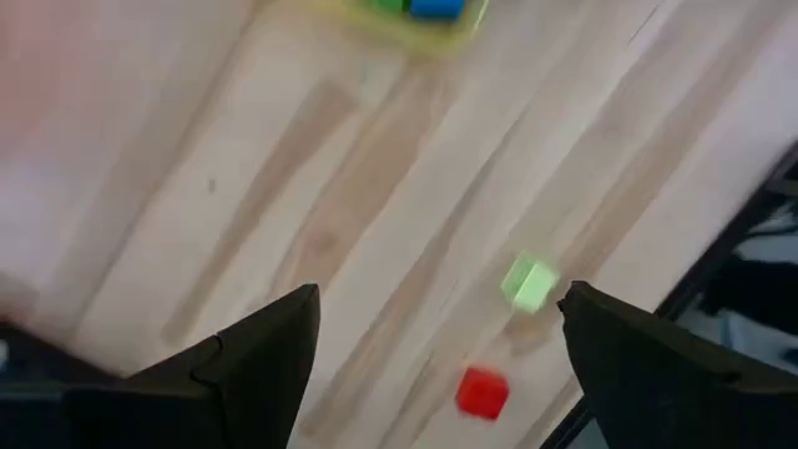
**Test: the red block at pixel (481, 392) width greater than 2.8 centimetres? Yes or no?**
Yes.

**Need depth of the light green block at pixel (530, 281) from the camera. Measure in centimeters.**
Roughly 28.3 centimetres.

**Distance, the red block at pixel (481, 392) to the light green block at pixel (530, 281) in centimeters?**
Roughly 9.8 centimetres.

